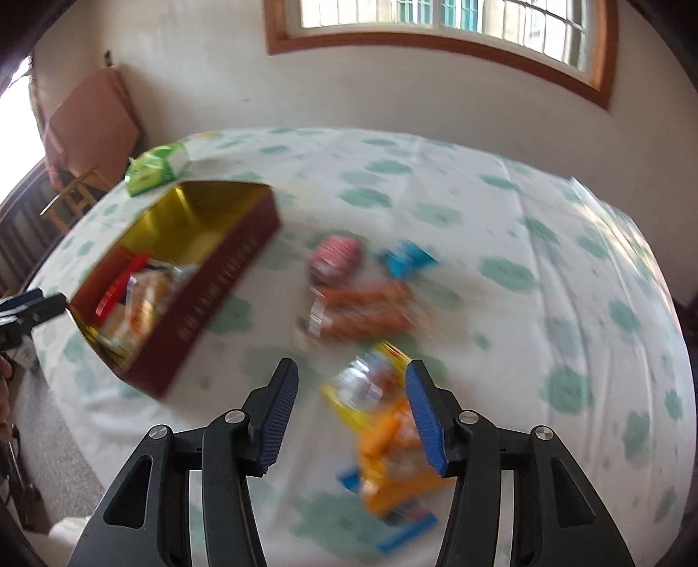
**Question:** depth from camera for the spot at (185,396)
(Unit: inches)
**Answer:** 7.0 inches

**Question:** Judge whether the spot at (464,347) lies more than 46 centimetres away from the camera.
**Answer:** no

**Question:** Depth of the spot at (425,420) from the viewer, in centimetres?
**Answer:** 8.2 centimetres

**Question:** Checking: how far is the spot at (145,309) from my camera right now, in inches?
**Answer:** 7.5 inches

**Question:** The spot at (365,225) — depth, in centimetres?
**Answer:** 29.4 centimetres

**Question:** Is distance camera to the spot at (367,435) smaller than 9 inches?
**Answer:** yes

